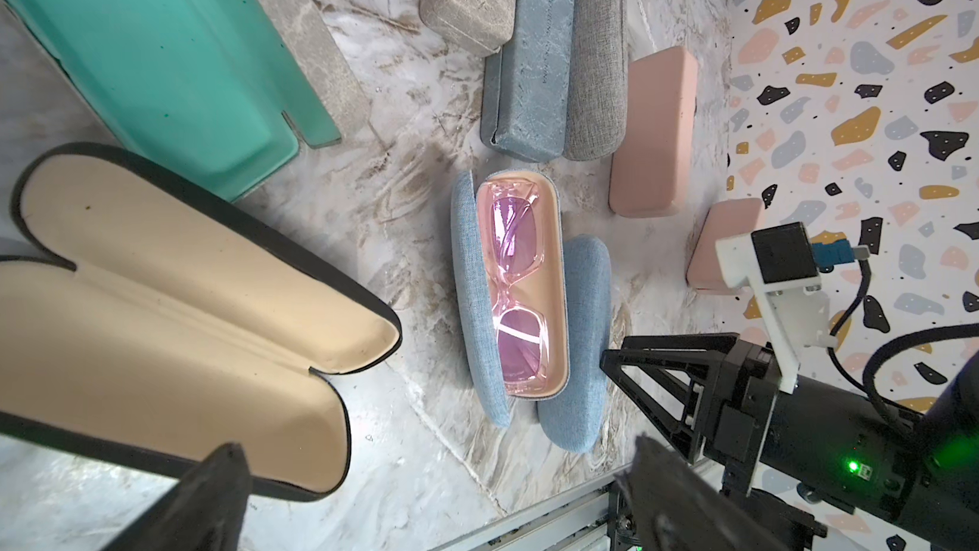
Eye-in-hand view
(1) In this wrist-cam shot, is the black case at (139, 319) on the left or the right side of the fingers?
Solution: left
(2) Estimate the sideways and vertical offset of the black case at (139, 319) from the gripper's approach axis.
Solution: left 5.1 in and down 0.8 in
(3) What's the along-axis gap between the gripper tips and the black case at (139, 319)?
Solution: about 3.0 in
